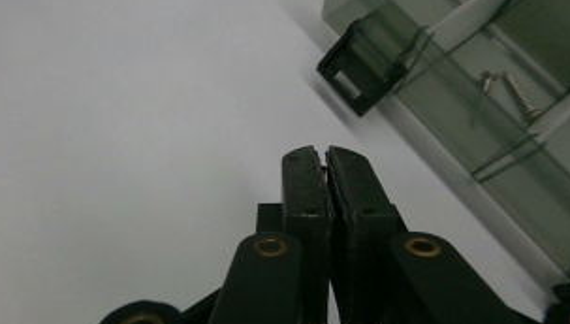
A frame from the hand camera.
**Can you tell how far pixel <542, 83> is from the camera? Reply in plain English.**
The distance from the camera to pixel <542, 83> is 17.6 cm.

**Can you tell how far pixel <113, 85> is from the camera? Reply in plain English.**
The distance from the camera to pixel <113, 85> is 16.6 cm.

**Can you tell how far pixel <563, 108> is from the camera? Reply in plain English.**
The distance from the camera to pixel <563, 108> is 13.5 cm.

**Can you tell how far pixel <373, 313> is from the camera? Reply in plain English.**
The distance from the camera to pixel <373, 313> is 7.9 cm.

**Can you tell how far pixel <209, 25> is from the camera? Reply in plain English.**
The distance from the camera to pixel <209, 25> is 17.9 cm.

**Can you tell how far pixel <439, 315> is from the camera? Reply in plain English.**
The distance from the camera to pixel <439, 315> is 5.5 cm.

